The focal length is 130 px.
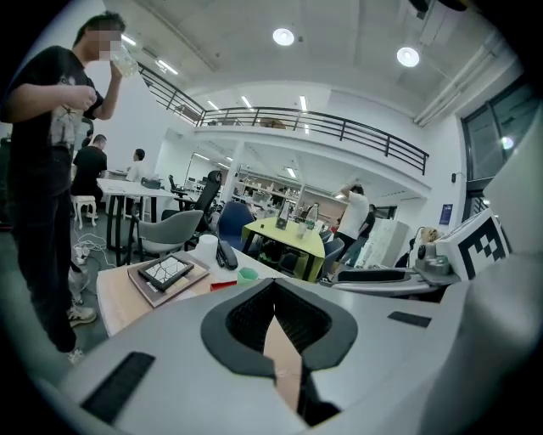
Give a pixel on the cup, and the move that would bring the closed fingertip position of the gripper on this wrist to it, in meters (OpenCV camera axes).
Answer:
[248,275], offset (-0.088, 0.138, 0.280)

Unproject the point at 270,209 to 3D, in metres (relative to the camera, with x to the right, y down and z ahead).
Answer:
(-0.067, -0.189, 3.385)

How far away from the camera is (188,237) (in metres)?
0.832

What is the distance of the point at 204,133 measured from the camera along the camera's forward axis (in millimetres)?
3719

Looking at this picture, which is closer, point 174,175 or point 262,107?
point 262,107

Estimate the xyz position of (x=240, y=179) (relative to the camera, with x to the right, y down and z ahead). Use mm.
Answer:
(-1021, -1170, 3915)

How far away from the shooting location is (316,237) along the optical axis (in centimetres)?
130.3

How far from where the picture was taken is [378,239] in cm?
339.1

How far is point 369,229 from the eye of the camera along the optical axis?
2602 millimetres

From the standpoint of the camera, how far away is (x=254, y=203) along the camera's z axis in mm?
3457

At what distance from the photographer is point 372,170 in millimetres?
2507

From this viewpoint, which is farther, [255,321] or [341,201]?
[341,201]

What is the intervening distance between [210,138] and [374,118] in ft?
16.691

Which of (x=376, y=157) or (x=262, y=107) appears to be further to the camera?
(x=262, y=107)

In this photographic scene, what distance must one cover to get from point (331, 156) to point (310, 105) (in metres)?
2.614

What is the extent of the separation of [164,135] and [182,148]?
2.603 metres

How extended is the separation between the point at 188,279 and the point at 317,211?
3.464 ft

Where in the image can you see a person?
(51,170)

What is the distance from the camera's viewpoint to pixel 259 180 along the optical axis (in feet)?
12.712
